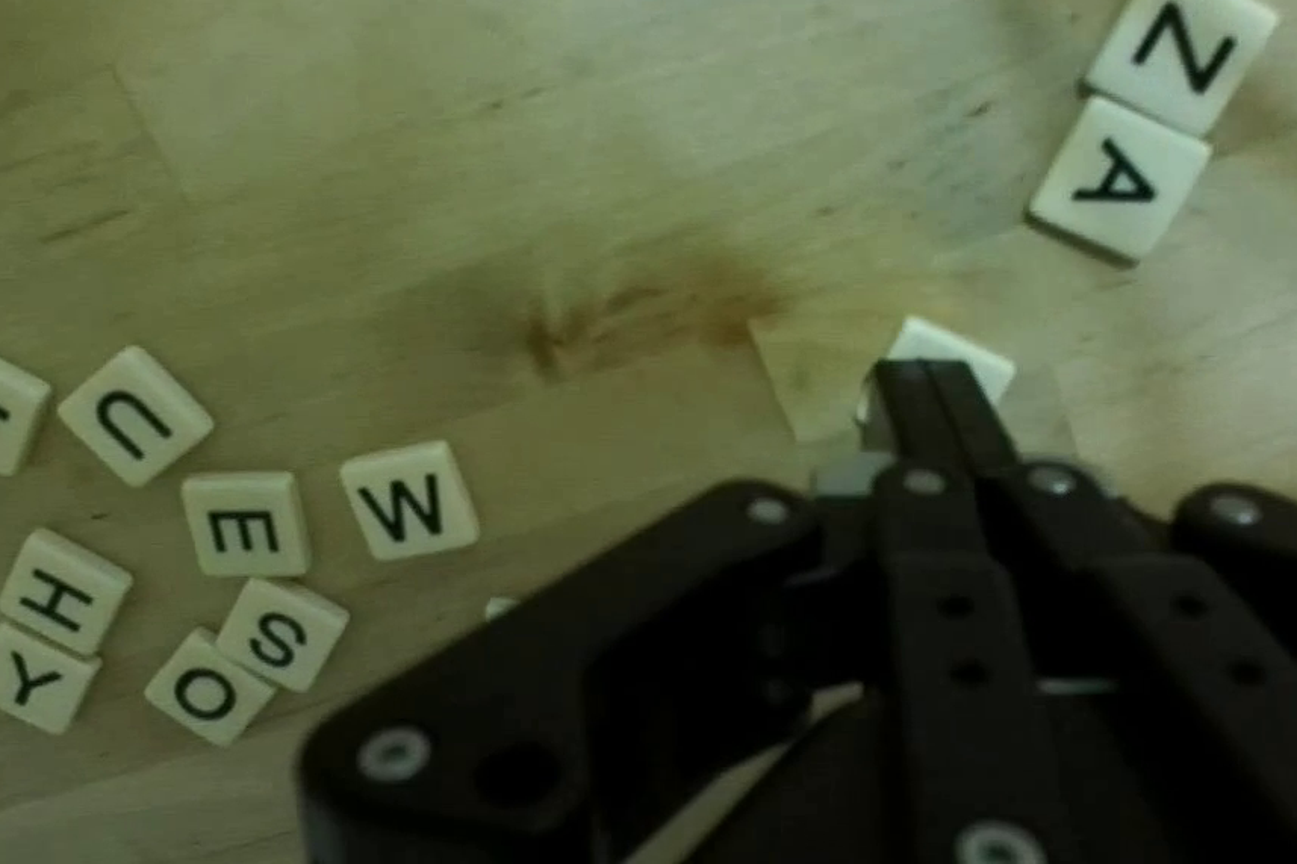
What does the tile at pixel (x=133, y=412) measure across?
1.8cm

